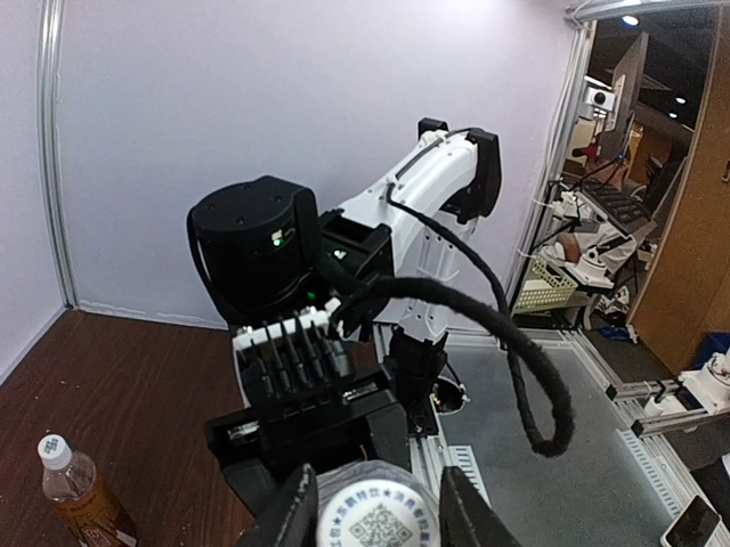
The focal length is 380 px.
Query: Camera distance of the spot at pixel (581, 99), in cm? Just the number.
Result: 61.4
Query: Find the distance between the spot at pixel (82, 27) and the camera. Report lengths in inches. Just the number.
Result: 18.6
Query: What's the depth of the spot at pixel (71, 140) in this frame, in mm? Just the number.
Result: 573
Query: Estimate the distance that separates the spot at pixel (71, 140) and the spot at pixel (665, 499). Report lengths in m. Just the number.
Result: 1.309
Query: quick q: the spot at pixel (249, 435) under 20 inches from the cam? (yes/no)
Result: Yes
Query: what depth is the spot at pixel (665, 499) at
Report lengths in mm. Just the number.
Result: 462
